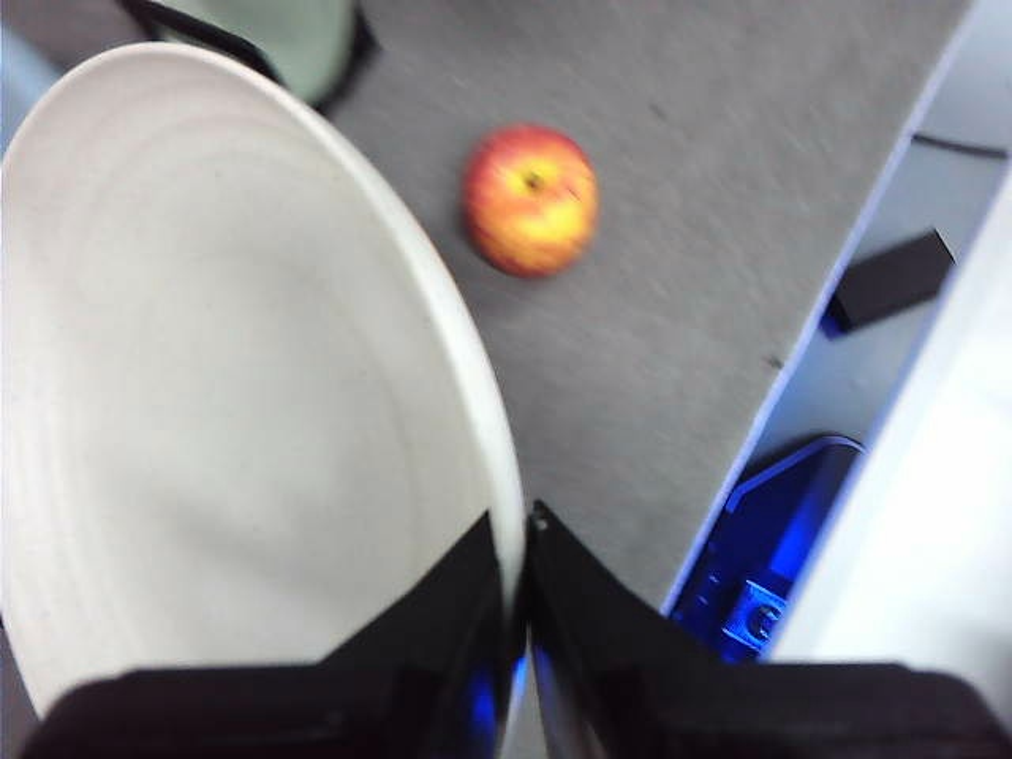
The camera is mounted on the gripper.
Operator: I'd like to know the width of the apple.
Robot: Close to 0.066 meters.
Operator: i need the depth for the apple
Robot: The apple sits about 0.346 meters away.
